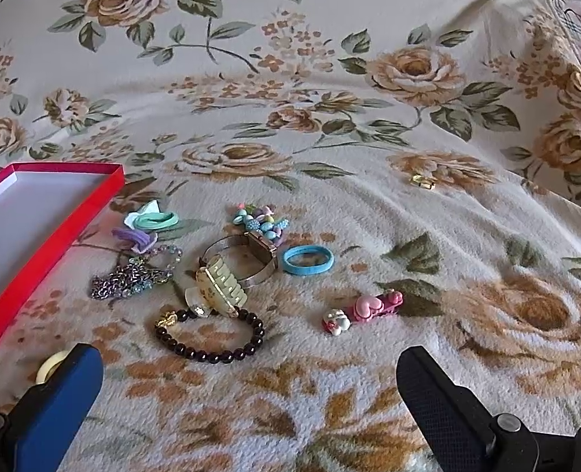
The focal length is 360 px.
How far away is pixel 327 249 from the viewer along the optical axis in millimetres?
293

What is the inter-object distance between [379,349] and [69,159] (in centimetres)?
52.7

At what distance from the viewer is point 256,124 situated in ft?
1.780

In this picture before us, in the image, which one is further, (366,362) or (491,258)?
(491,258)

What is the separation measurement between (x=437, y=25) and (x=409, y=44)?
3.37 inches

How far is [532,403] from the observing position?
169 mm

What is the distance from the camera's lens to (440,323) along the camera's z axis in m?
0.230

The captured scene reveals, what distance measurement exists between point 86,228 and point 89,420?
24.1cm

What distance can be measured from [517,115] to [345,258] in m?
0.483

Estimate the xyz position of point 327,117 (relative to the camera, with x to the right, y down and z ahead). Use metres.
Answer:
(0.062, -0.190, 0.552)

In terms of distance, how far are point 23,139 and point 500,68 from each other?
930mm

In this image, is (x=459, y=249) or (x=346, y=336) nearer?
(x=346, y=336)

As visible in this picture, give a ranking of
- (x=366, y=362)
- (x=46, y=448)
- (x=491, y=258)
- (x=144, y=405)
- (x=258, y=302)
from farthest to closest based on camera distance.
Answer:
(x=491, y=258) > (x=258, y=302) > (x=366, y=362) > (x=144, y=405) > (x=46, y=448)

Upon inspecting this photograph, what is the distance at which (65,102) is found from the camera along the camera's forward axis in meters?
0.548

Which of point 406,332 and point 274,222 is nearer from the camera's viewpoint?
point 406,332

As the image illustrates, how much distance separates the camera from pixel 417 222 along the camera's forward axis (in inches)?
12.80

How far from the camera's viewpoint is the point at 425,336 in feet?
0.729

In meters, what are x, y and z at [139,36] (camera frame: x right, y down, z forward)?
(-0.272, -0.382, 0.550)

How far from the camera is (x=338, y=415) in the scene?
17.3cm

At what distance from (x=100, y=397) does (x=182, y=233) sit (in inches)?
7.17

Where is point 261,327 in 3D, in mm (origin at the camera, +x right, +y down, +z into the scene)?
(-19, 60, 228)

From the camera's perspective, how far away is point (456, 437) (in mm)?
70

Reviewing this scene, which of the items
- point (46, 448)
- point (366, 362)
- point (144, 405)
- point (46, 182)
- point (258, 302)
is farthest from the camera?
point (46, 182)
